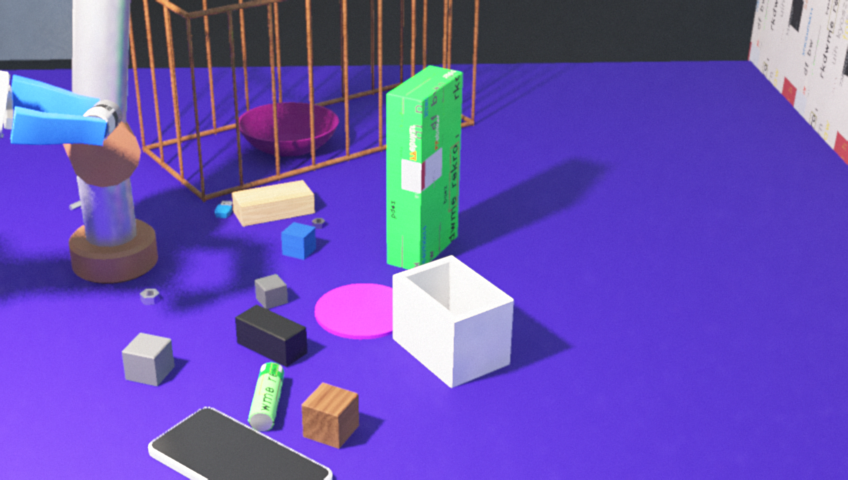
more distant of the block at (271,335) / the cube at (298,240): The cube
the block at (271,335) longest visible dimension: 0.07 meters
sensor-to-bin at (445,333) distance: 0.99 meters
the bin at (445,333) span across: 0.13 meters
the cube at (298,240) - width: 0.04 meters
